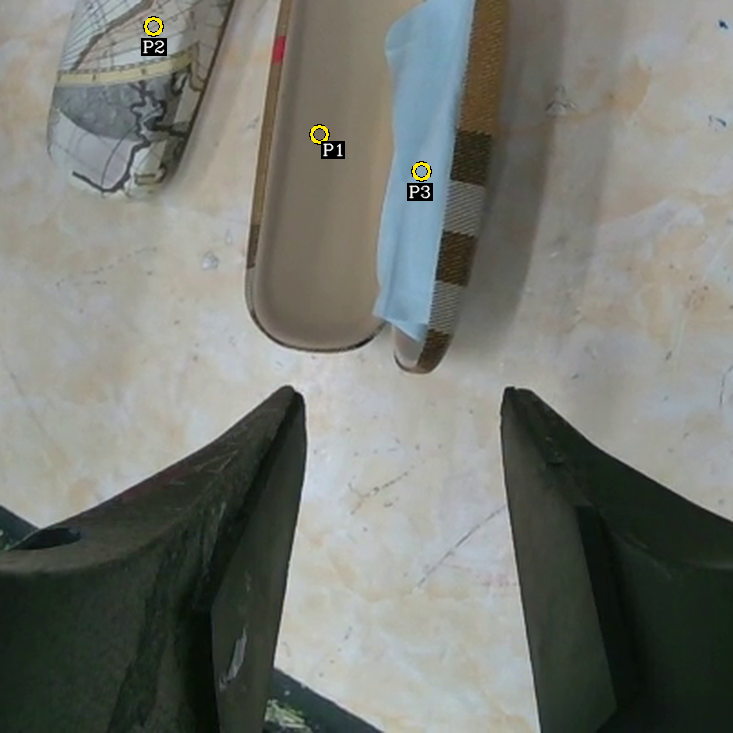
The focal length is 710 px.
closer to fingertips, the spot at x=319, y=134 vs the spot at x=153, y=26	spot at x=319, y=134
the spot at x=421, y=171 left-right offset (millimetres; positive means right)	3
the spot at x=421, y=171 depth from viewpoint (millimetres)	250
